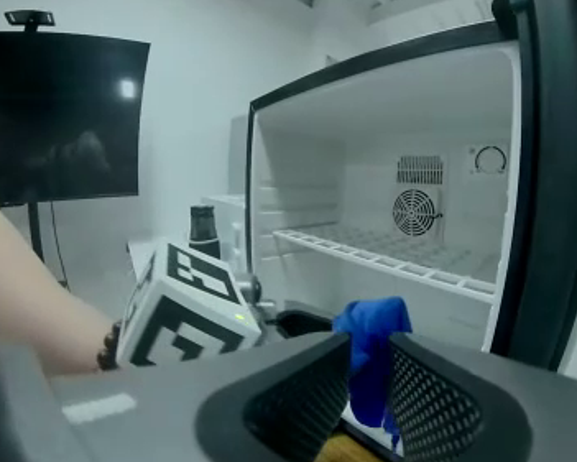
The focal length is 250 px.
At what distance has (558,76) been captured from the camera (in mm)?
50

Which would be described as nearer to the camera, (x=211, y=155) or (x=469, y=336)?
(x=469, y=336)

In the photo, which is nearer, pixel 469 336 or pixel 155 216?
pixel 469 336

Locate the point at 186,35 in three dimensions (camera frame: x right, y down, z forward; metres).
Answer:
(-0.780, -1.272, 1.449)

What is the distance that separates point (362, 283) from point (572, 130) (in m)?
0.489

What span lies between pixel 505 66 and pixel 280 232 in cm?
38.8

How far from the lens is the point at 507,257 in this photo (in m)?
0.093

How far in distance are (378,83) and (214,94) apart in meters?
1.764

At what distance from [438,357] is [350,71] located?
25.5cm

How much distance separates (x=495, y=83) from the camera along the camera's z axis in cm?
13.5

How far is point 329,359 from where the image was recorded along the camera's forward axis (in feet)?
0.286

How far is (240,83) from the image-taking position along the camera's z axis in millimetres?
1725

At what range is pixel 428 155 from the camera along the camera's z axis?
0.352 metres

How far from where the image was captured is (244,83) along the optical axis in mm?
1741

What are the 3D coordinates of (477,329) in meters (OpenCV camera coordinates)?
(0.289, 0.169, 0.308)

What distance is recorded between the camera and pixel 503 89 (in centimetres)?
14.0

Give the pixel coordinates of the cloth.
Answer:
[370,336]

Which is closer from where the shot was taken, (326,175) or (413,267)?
(413,267)
